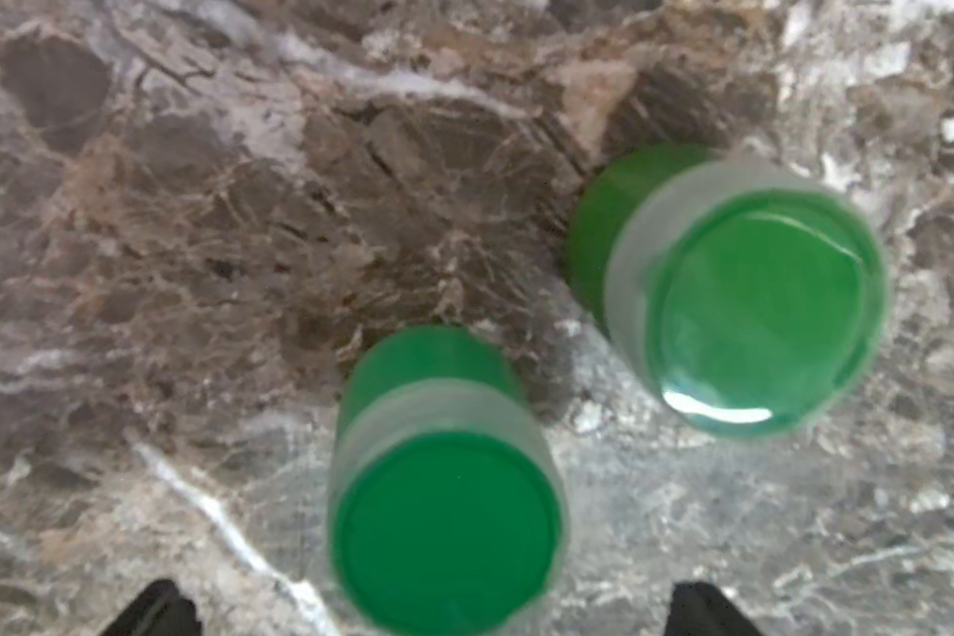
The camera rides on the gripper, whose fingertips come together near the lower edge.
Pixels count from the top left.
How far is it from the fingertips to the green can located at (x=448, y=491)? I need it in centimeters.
It's 2.4 cm.
